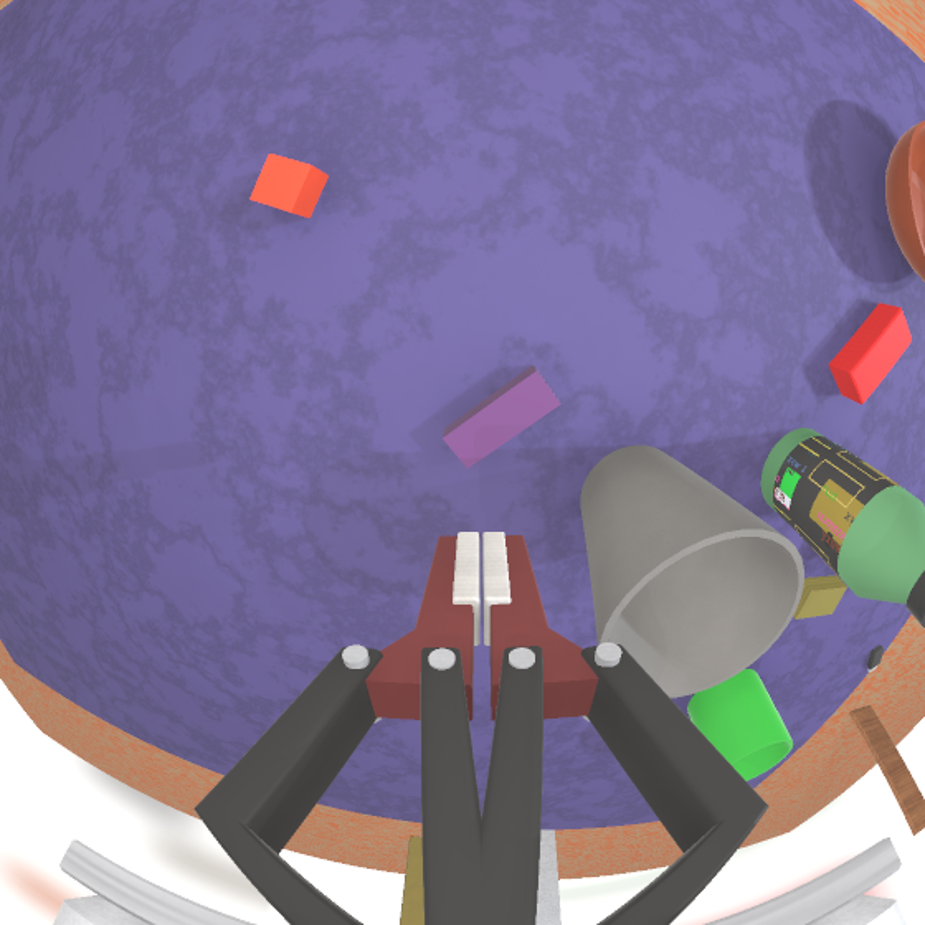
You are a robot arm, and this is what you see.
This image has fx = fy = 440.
Can you tell how far the bottle seen at (849, 517) is from the camera? I'd say 0.150 m.
In this image, how far are the gripper's fingertips from the mug seen at (742, 724)? It measures 0.324 m.
Should the TCP slide left or right to align with the bottle seen at (849, 517)? That's right.
To point the jaws dead-on at the cube seen at (289, 185), how much should they move horizontally and vertically in the gripper's frame? Slide 0.085 m to the left and 0.120 m up.
